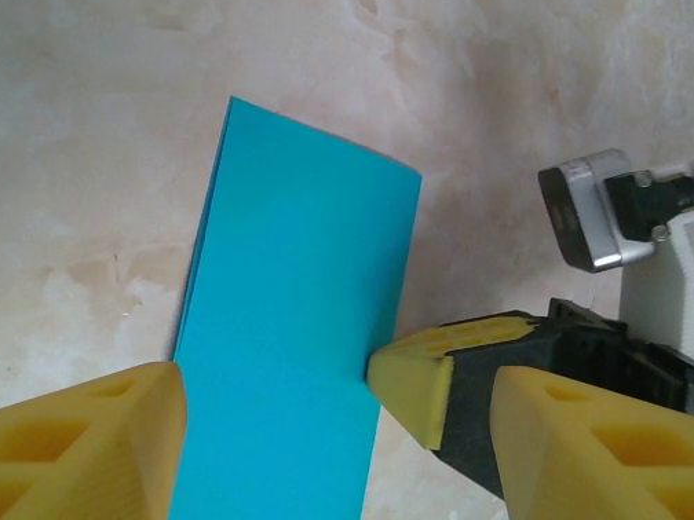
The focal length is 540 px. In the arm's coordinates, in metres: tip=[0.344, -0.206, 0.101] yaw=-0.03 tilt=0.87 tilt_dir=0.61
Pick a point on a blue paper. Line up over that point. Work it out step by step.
Blue paper: at (295, 282)
Going straight down, the gripper lands at: (134, 316)
Offset right in the picture ≈ 0.057 m
Offset up in the picture ≈ 0.004 m
Picture right, in the arm's axes = (cos(yaw), sin(yaw)) = (cos(-0.03), sin(-0.03)) = (1.000, -0.030)
Picture up, in the arm's axes = (-sin(yaw), cos(yaw)) = (0.030, 1.000)
Move = offset right * picture right + offset up * picture up = 0.057 * (1.000, -0.030) + 0.004 * (0.030, 1.000) = (0.057, 0.002) m
Target = tip + move = (0.344, -0.206) + (0.057, 0.002) = (0.401, -0.204) m
Distance to move = sqrt(0.057^2 + 0.002^2) = 0.057 m
Lined up before the move (within 0.02 m)? 0.057 >= 0.02, so no
